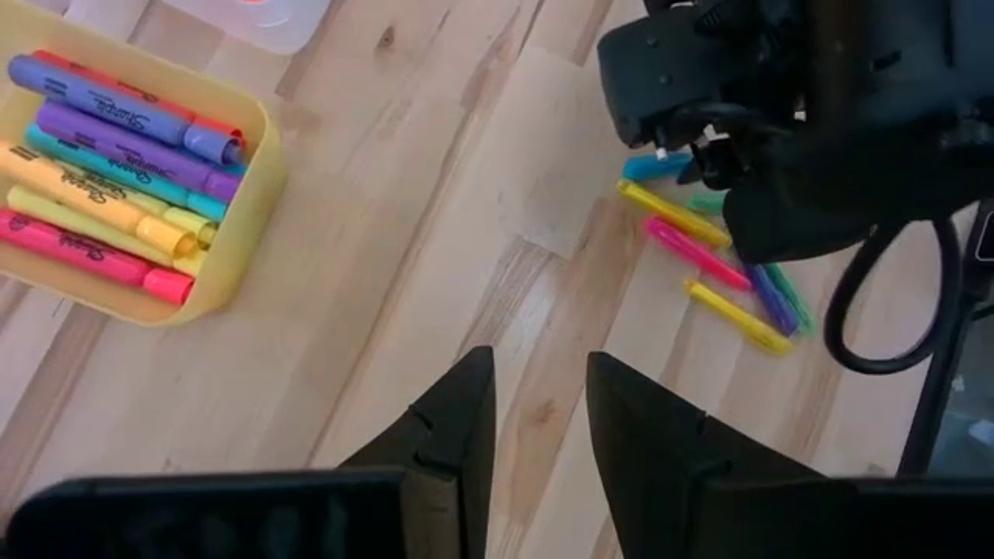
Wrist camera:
Operator: You're trying to reach the yellow bin near <33, 28>. Move left or right?
(1) right
(2) left
Robot: 2
Operator: You're trying to reach the purple marker near <64, 123>. Move left or right?
(1) left
(2) right
Robot: 1
Operator: You're trying to reach the yellow marker near <761, 333>. Move left or right?
(1) left
(2) right
Robot: 2
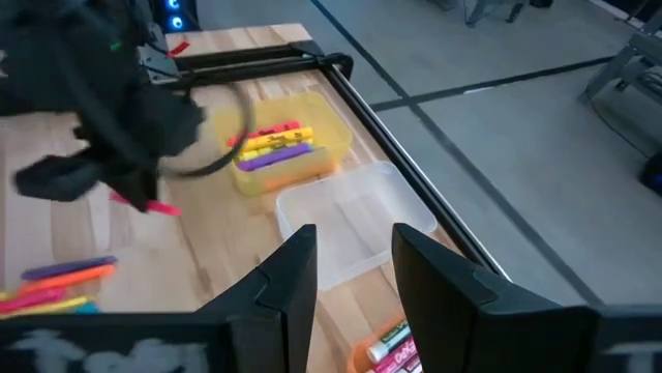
Operator: You're trying to reach the purple marker near <293, 151>. Move left or right?
(1) left
(2) right
Robot: 1
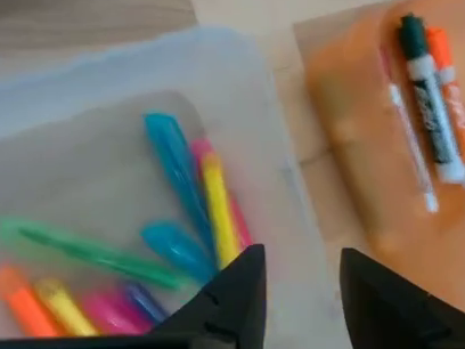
Operator: You're trying to reach the yellow marker near <51, 292>. Move left or right?
(1) left
(2) right
Robot: 1
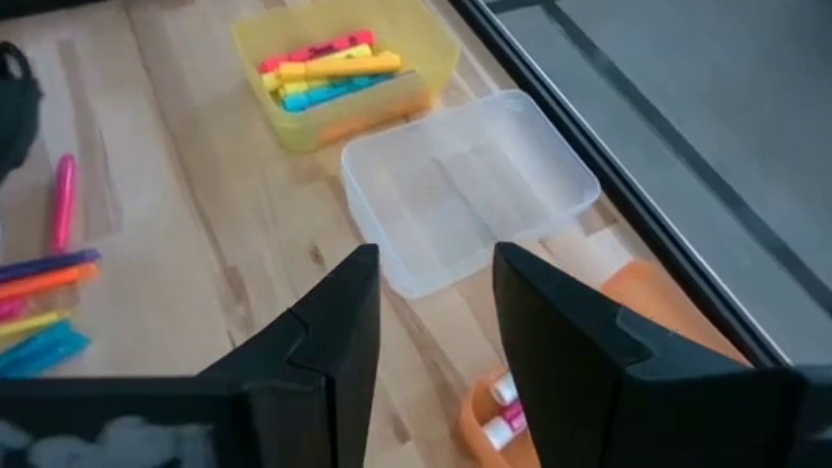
Operator: You're trying to reach the blue marker near <60, 329>. Move left or right?
(1) left
(2) right
Robot: 1
